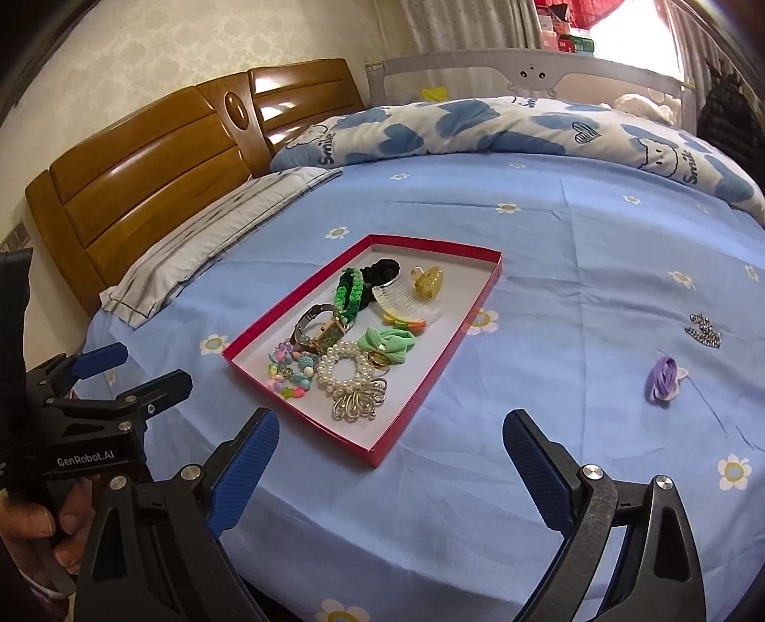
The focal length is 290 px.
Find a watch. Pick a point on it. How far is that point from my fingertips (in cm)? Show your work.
Where the fingertips would meet: at (391, 409), depth ≈ 12.9 cm
Watch: at (333, 331), depth ≈ 29.2 cm
Forward = object depth - fingertip depth = 29.2 - 12.9 = 16.3 cm
Right of the fingertips ≈ -5.6 cm
Down from the fingertips ≈ -3.3 cm
Total distance = √(forward² + right² + down²) = √(16.3² + (-5.6)² + (-3.3)²) = 17.5 cm
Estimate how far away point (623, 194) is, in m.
0.468
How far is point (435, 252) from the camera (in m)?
0.398
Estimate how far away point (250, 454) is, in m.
0.085
